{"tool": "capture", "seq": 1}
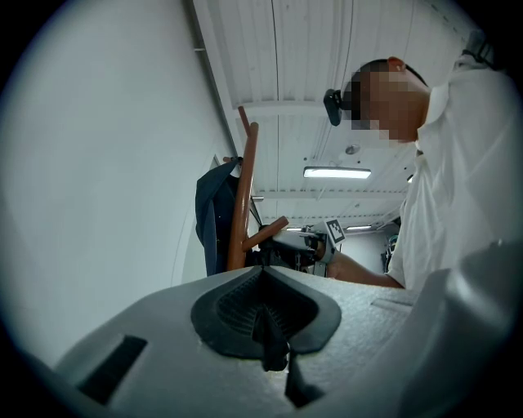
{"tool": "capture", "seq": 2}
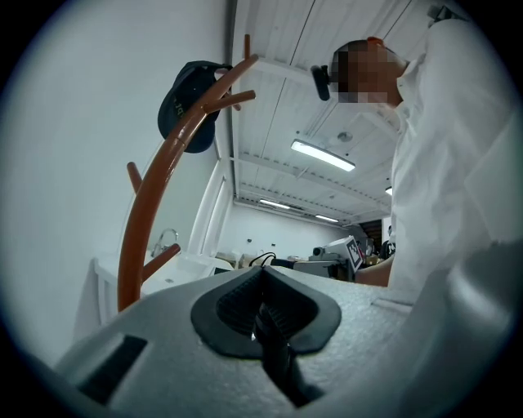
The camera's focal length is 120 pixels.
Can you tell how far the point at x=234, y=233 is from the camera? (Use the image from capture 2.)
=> 4348 millimetres
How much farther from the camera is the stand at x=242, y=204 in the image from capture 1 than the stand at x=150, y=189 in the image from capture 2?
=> 117 millimetres
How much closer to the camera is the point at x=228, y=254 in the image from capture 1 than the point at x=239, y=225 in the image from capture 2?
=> 4227 millimetres
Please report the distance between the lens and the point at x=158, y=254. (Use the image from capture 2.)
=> 776 millimetres
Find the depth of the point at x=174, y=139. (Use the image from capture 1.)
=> 642 millimetres
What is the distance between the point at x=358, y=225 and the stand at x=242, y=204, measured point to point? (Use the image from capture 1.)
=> 5626 millimetres
